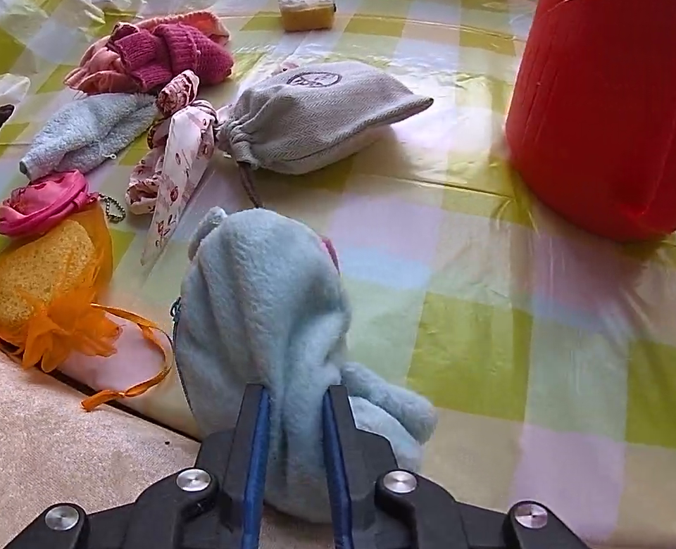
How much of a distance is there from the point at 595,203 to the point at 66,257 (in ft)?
0.967

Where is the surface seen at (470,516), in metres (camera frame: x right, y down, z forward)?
(0.026, 0.045, 0.070)

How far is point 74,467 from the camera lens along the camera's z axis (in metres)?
0.117

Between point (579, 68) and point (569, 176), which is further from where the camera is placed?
point (569, 176)

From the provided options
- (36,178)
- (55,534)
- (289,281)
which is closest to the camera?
(55,534)

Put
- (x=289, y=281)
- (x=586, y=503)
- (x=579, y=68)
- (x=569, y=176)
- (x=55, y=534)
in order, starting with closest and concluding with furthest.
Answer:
(x=55, y=534) < (x=289, y=281) < (x=586, y=503) < (x=579, y=68) < (x=569, y=176)

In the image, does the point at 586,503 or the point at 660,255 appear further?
the point at 660,255

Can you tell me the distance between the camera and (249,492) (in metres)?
0.072

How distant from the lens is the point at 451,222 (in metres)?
0.232

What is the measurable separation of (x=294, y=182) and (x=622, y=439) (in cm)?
22.6

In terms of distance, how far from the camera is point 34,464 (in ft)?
0.367

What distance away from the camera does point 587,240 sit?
222 mm

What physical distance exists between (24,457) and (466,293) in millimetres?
203

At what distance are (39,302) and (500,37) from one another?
450 millimetres

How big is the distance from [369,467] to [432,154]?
0.221m

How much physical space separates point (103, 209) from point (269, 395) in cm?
21.1

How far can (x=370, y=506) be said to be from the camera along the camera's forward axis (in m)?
0.074

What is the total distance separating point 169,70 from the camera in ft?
0.954

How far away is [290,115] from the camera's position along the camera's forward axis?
0.227 m

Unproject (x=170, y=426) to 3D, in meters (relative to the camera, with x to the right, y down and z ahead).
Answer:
(-0.074, 0.069, 0.176)

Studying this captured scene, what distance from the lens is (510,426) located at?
0.169 metres

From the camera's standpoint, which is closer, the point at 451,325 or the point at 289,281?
the point at 289,281

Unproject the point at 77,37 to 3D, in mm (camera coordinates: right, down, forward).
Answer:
(-316, -303, 413)
